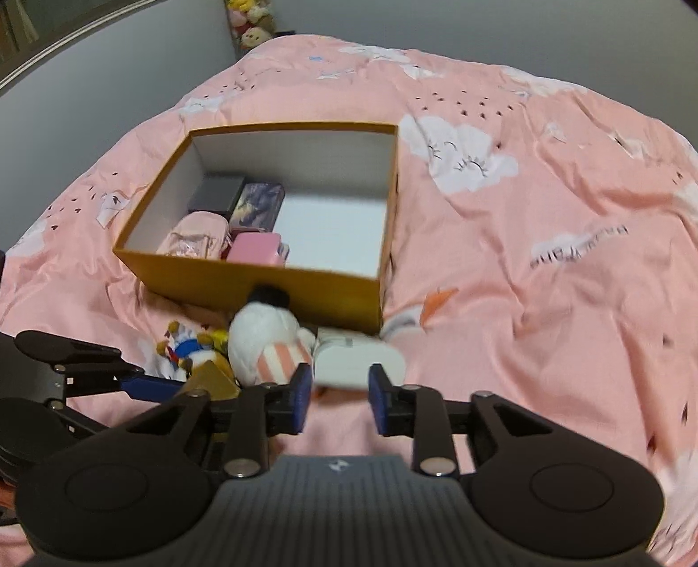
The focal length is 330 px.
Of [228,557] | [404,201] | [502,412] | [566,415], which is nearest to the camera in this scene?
[228,557]

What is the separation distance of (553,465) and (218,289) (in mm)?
326

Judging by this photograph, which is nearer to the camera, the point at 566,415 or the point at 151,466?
the point at 151,466

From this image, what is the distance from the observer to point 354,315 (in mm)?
294

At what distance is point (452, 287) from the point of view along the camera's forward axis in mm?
307

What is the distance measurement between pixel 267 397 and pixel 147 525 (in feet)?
0.181

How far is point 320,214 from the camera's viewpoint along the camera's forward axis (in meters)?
0.434

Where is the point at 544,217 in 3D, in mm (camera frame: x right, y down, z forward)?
(217, -74, 319)

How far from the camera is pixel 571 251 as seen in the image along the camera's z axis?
0.288m

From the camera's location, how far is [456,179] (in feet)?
1.298

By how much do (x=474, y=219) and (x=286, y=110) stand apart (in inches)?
14.49

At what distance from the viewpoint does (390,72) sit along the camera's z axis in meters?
0.503

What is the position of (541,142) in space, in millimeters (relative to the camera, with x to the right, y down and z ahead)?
(261, -191, 366)

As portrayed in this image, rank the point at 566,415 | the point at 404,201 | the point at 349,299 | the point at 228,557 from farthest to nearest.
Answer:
the point at 404,201 → the point at 349,299 → the point at 566,415 → the point at 228,557

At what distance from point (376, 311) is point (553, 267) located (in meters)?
0.187

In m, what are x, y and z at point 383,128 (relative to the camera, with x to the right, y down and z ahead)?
(0.041, -0.180, 0.357)

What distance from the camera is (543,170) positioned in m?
0.352

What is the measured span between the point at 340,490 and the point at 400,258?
305 mm

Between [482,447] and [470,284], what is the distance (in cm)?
25.3

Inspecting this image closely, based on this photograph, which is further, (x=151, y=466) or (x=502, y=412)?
(x=502, y=412)

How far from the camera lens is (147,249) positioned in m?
0.352

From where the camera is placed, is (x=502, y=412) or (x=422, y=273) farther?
(x=422, y=273)

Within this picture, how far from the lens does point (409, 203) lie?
379 mm
